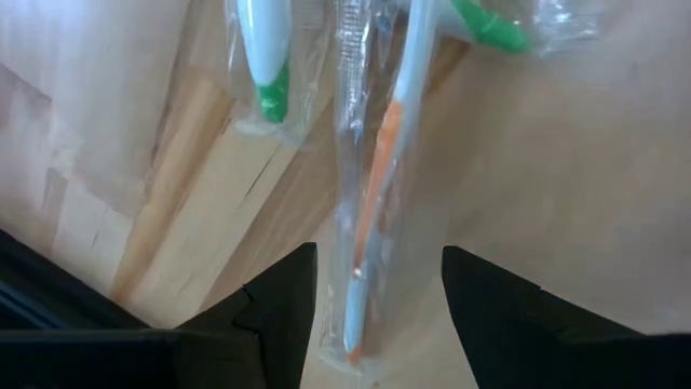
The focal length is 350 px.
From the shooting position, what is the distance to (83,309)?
18.2cm

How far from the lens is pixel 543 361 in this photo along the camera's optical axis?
60 mm

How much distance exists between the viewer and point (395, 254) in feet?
0.400

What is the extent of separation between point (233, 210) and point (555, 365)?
11.0 centimetres

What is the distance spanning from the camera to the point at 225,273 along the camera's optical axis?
151mm

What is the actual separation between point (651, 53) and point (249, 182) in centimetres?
11.5

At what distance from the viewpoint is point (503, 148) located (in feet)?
0.311

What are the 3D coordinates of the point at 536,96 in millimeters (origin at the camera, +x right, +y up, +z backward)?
(47, 25, -87)

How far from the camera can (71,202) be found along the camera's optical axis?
0.508 ft

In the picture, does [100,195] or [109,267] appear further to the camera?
[109,267]

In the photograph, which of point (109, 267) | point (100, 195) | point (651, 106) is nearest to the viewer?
point (651, 106)

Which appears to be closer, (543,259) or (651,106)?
(651,106)

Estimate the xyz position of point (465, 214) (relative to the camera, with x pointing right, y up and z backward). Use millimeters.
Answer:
(36, -5, -108)

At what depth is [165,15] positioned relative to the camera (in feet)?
0.332

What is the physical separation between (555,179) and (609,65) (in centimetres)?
3.0

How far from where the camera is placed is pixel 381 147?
0.310 feet

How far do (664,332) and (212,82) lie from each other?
16.4 centimetres

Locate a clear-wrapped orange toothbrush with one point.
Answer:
(373,205)
